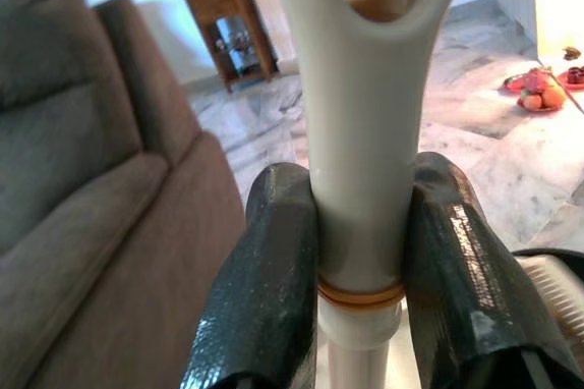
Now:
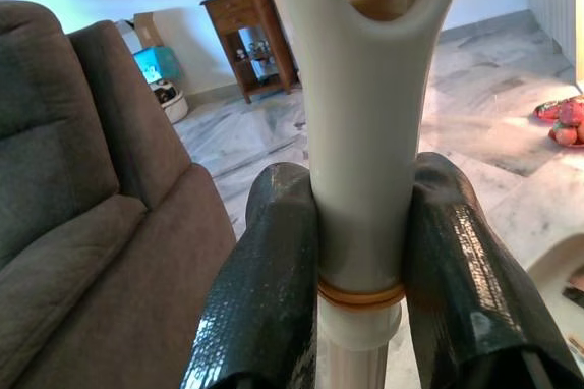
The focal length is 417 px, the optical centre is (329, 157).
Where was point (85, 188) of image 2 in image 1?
[116, 145]
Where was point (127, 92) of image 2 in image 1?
[147, 59]
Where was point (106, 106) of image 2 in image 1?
[129, 71]
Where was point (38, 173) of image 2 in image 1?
[72, 131]
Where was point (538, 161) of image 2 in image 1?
[509, 125]
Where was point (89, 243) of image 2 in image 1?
[125, 192]
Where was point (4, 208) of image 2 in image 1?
[41, 165]
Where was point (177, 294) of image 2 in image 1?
[200, 243]
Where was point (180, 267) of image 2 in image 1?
[202, 219]
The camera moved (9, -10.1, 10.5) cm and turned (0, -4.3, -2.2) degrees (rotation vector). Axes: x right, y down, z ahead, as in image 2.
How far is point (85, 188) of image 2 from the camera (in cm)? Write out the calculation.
Same point in image 1: (116, 145)
Lens distortion: small
With the camera's turn undone = (116, 145) rotated by (0, 4.3, 2.2) degrees = (155, 138)
Disparity in x = 155 − 85 = 70 px
Pixels from centre = 155 − 329 = -174 px
Depth = (focal length × move right − pixels from centre × move ahead) / disparity = (417 × 9 − (-174) × 10.5) / 70 = (3753 − (-1827)) / 70 = 5580 / 70 = 79.7 cm
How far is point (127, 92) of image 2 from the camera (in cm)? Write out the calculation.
Same point in image 1: (147, 59)
Lens distortion: small
With the camera's turn undone = (147, 59) rotated by (0, 4.3, 2.2) degrees = (187, 56)
Disparity in x = 187 − 127 = 60 px
Pixels from centre = 187 − 329 = -142 px
Depth = (focal length × move right − pixels from centre × move ahead) / disparity = (417 × 9 − (-142) × 10.5) / 60 = (3753 − (-1491)) / 60 = 5244 / 60 = 87.4 cm
